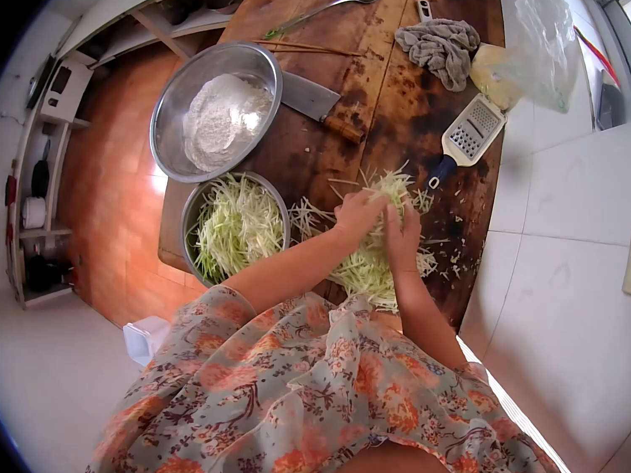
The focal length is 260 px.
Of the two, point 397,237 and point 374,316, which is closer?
point 397,237

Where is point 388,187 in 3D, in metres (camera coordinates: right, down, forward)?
(0.123, -0.085, 0.423)

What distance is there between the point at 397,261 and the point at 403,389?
24.5 centimetres

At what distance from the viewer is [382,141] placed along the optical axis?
48.4 cm

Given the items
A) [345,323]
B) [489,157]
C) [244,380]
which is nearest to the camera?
[244,380]

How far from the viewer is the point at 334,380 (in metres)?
0.15

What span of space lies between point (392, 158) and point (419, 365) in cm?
40.0

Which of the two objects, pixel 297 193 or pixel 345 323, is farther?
pixel 297 193

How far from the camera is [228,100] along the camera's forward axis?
478 mm

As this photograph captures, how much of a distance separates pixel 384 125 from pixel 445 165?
150mm

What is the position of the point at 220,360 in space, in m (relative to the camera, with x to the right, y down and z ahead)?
(-0.080, 0.097, 0.180)

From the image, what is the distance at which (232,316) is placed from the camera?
0.873 ft

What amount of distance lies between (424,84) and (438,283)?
44.0cm

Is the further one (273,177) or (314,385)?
(273,177)

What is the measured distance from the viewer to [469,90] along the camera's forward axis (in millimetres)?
434

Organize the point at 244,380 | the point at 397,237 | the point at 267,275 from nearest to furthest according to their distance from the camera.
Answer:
the point at 244,380 < the point at 267,275 < the point at 397,237

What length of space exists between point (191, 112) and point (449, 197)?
0.61 metres

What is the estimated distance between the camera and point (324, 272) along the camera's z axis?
14.36 inches

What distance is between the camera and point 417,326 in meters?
0.34

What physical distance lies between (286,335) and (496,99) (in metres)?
0.61

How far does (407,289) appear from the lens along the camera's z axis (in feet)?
1.19

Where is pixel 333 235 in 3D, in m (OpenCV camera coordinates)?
(0.025, -0.002, 0.361)

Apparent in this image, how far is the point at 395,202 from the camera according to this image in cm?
40.8
